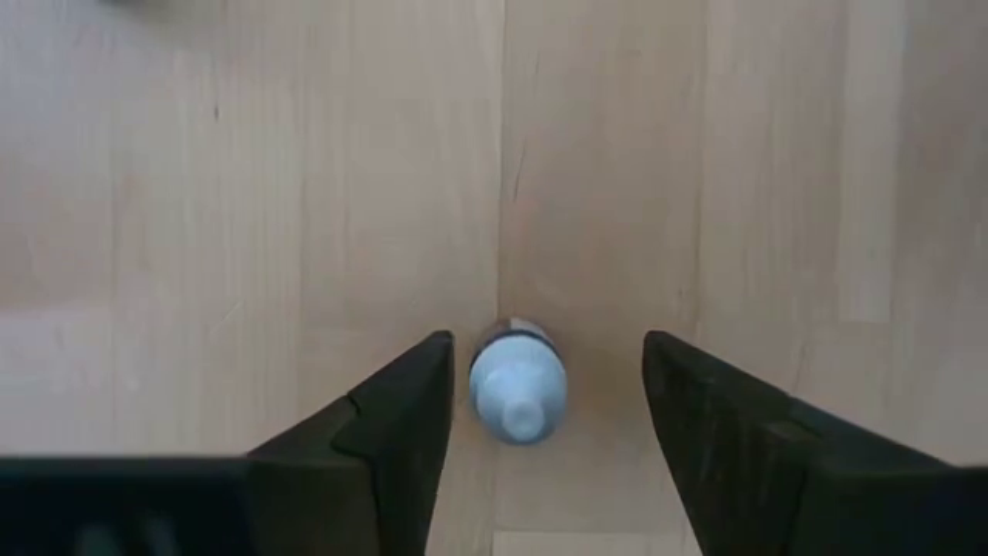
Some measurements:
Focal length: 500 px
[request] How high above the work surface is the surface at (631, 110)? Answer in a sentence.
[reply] Relative to the work surface, the height of the surface at (631, 110) is 0.0 inches.
